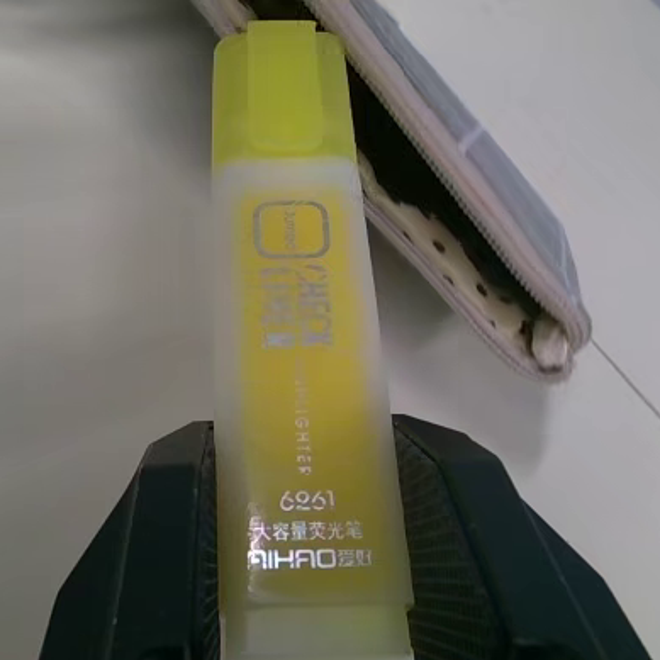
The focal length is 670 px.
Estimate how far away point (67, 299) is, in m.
0.148
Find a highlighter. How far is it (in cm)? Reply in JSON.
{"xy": [314, 567], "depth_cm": 7.8}
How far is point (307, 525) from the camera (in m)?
0.080
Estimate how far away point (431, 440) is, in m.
0.083
